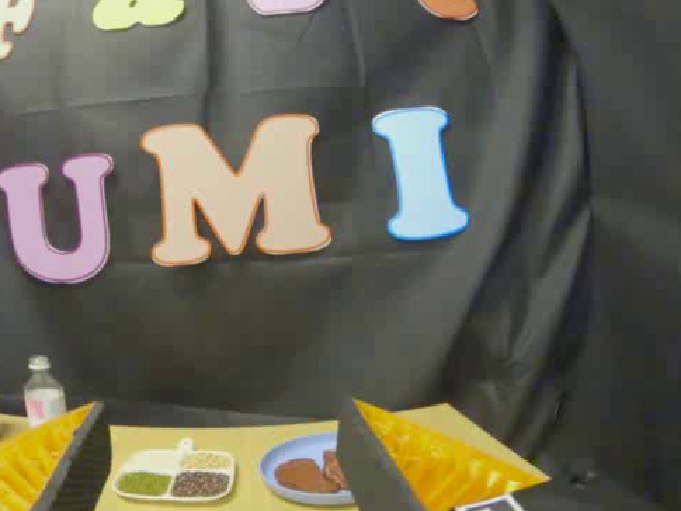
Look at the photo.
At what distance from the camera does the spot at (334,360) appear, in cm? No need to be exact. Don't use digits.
ninety centimetres
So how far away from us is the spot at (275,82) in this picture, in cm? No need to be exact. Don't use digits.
ninety-three centimetres
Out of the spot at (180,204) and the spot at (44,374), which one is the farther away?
the spot at (180,204)
